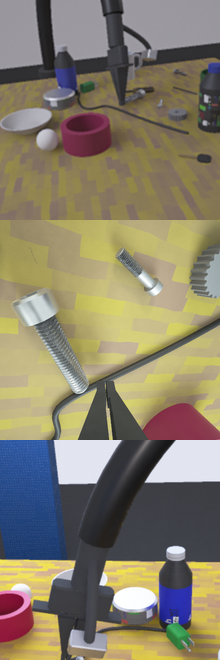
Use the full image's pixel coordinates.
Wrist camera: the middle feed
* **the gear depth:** 4 in
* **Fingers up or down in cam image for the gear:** up
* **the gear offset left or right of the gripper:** right 3 in
